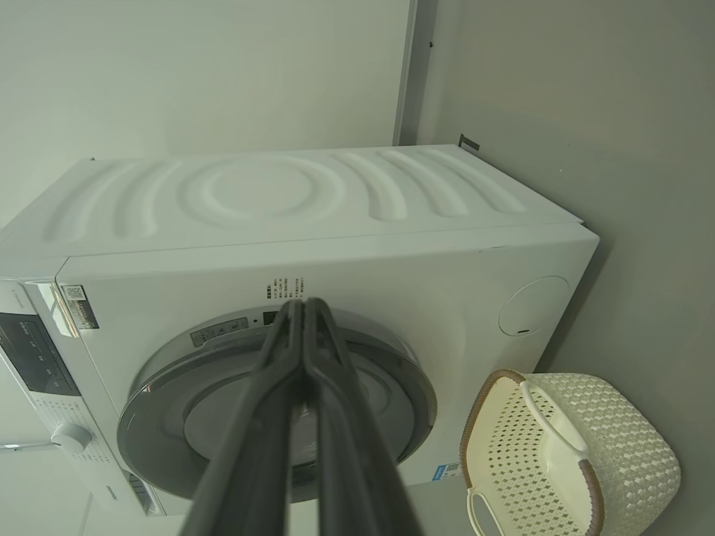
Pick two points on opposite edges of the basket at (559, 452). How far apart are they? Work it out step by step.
True size ≈ 30.1 cm
Edge pixels: (461, 452), (674, 452)
Size in pixels = 674 - 461 = 213 px
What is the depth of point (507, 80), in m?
0.676
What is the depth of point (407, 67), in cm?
92.9
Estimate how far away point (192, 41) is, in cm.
84.3
